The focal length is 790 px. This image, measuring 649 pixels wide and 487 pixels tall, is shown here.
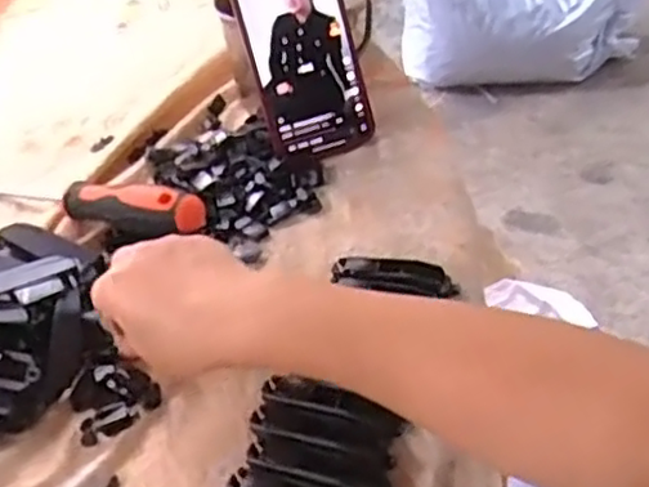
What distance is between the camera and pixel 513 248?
141.9cm

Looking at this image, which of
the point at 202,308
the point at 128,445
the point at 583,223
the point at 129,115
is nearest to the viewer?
the point at 202,308

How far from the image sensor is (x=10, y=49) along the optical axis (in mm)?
736

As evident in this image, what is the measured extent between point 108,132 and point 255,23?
0.162m

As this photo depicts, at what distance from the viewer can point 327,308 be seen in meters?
0.368

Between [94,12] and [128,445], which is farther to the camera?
[94,12]

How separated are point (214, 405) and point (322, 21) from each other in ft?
0.885

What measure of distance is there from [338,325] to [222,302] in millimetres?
58

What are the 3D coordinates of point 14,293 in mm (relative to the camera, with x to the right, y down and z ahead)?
(-177, 28, 473)

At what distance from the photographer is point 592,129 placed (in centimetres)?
148.7

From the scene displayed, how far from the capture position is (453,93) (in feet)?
5.313

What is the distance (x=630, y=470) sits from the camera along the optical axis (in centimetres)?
29.8

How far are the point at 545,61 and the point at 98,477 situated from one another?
132.2cm

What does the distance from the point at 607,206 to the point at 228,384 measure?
3.583ft

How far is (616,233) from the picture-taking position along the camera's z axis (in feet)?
4.418

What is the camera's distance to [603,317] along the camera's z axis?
1.307 meters

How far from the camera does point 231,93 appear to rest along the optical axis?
625mm

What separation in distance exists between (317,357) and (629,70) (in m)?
1.328

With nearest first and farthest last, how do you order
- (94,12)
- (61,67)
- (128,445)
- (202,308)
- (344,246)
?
(202,308) → (128,445) → (344,246) → (61,67) → (94,12)

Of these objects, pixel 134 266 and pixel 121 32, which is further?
pixel 121 32

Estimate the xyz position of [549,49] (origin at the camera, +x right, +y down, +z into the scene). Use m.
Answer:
(0.442, -0.380, 1.495)

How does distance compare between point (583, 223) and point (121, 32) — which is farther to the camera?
point (583, 223)

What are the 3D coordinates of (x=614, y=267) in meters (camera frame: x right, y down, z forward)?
(0.498, 0.041, 1.317)
